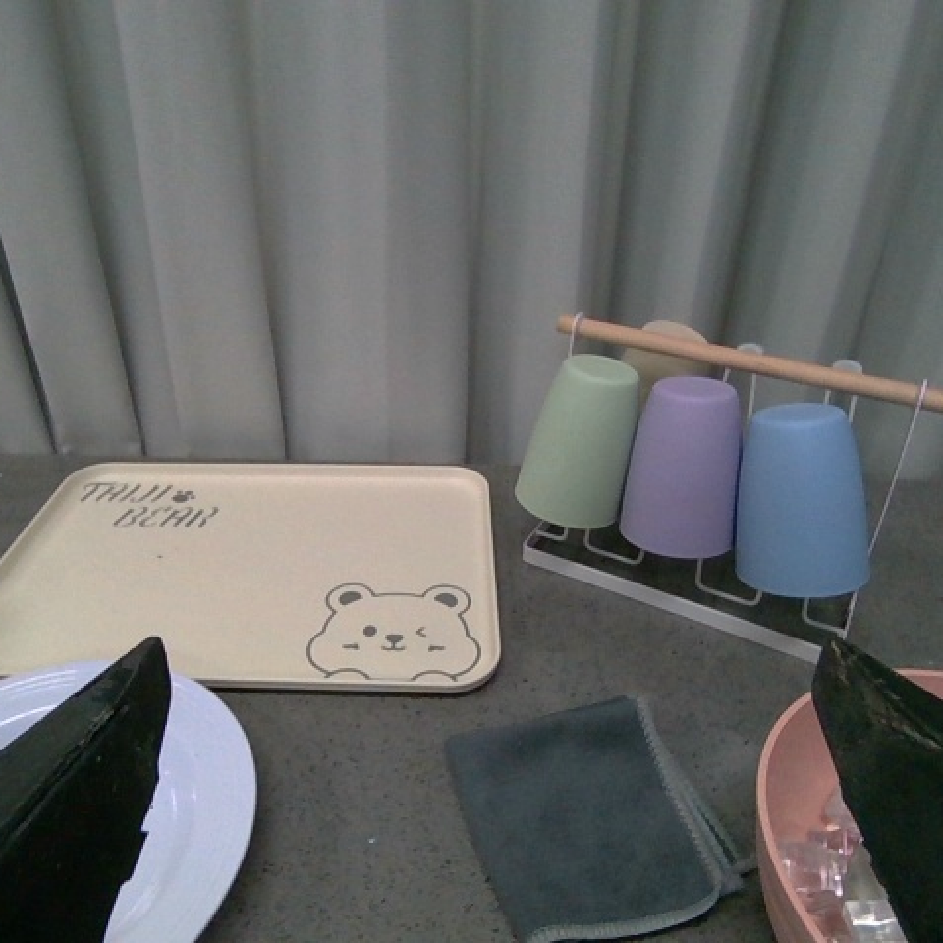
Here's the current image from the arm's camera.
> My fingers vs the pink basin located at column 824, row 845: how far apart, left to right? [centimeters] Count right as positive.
18.3
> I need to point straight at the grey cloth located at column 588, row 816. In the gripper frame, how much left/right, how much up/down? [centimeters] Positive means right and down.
(8.3, 28.5)
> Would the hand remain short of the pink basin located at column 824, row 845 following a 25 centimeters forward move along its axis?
no
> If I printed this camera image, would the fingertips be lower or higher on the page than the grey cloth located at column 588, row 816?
higher
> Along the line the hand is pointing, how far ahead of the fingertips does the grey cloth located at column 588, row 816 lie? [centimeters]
18.9
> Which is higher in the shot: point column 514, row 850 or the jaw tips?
the jaw tips
